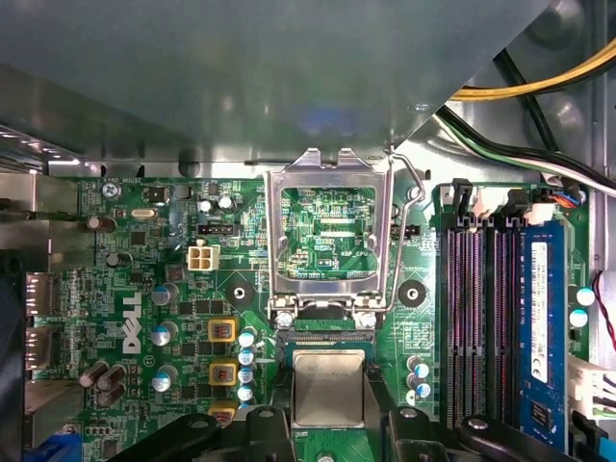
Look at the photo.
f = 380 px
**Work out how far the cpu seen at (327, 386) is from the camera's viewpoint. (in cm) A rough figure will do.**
16 centimetres

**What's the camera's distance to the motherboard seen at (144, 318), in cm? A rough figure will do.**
16 centimetres

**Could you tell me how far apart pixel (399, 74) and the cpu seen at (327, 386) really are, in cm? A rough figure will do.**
12 centimetres

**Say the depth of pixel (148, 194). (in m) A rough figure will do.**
0.16 metres

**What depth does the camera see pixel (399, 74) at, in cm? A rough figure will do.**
8 centimetres

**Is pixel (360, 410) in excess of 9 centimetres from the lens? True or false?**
true

